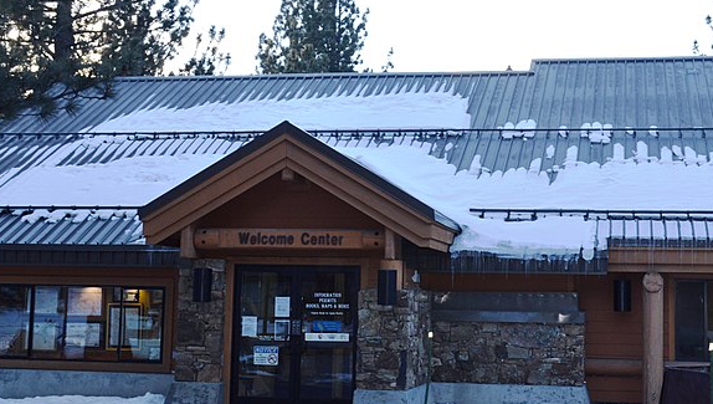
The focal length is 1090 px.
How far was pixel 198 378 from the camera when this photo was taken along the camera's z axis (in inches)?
627

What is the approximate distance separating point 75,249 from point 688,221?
9436mm

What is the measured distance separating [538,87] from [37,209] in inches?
388

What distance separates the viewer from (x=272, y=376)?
52.8 feet

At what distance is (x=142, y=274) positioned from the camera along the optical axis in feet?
59.6

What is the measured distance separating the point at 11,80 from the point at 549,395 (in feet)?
28.0

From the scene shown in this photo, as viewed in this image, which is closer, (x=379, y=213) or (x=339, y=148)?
(x=379, y=213)

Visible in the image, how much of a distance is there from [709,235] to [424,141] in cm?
610

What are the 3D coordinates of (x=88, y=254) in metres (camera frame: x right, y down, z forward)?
(-4.12, 0.80, 17.39)

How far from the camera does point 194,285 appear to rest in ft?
52.3

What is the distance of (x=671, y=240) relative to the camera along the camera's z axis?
613 inches

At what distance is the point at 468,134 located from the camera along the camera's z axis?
19.9 meters

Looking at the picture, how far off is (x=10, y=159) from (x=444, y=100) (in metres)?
8.41

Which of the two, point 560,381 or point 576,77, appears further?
point 576,77

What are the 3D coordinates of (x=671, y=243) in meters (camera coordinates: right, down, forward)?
(4.58, 0.60, 15.55)

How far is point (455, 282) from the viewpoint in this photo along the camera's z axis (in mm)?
16885

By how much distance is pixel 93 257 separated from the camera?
1739 centimetres

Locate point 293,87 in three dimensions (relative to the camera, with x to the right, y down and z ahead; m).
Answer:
(-1.34, -2.46, 23.56)

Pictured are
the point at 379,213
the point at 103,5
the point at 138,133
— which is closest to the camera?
the point at 379,213

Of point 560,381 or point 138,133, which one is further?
point 138,133

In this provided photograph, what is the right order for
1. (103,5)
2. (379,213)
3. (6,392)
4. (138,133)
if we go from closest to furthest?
(379,213) < (6,392) < (138,133) < (103,5)

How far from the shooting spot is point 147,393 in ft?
57.6

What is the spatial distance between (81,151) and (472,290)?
860 centimetres
